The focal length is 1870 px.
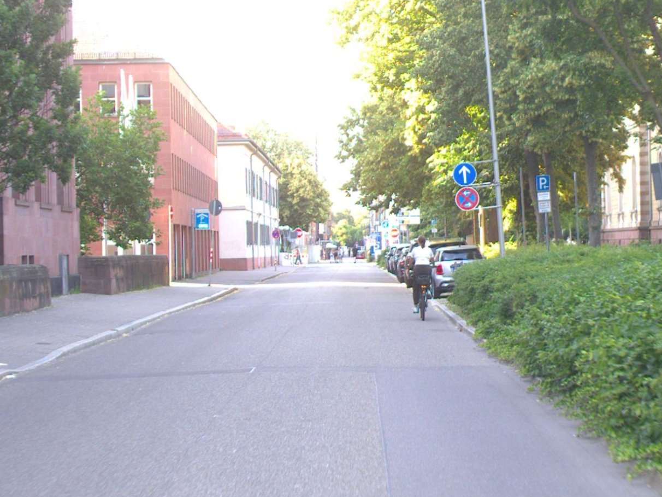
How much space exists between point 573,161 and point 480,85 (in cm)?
411

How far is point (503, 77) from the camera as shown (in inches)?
2146

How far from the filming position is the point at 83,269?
5170 cm

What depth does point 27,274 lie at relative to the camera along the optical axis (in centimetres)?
3872

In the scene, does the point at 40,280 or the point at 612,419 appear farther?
the point at 40,280

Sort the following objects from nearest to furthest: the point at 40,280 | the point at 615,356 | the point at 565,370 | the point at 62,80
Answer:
1. the point at 615,356
2. the point at 565,370
3. the point at 62,80
4. the point at 40,280

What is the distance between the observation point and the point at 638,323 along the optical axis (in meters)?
13.9

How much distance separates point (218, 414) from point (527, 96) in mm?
34421

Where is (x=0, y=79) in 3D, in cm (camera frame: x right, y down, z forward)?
(-647, -330, 3686)

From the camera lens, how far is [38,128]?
37767 mm

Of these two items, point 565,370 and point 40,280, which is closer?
point 565,370

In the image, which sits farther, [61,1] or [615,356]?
[61,1]

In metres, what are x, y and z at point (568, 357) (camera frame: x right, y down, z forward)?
(2.13, 0.97, 16.71)

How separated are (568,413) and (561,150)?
40898 millimetres

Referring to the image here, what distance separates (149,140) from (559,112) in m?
17.8

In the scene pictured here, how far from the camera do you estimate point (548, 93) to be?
47.5 m

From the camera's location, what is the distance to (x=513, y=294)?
32.7 meters

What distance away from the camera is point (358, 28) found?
238 feet

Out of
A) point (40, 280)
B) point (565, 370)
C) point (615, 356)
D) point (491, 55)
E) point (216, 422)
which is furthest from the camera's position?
point (491, 55)

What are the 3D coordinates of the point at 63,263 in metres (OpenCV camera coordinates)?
(-6.93, 0.38, 48.73)

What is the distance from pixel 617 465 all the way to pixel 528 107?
37.5 m

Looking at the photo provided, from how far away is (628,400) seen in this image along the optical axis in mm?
13550

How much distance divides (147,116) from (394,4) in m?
10.4
